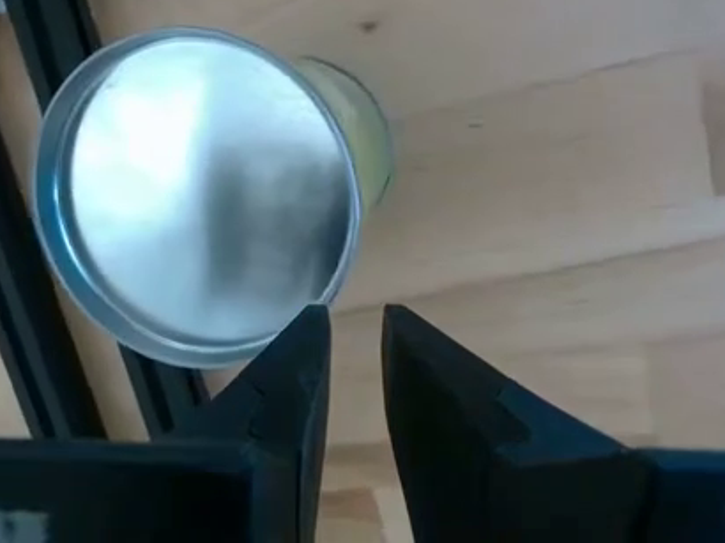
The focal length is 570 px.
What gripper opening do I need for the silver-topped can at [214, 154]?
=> Around 6.8 centimetres.
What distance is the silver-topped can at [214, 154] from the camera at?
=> Around 11.5 centimetres.
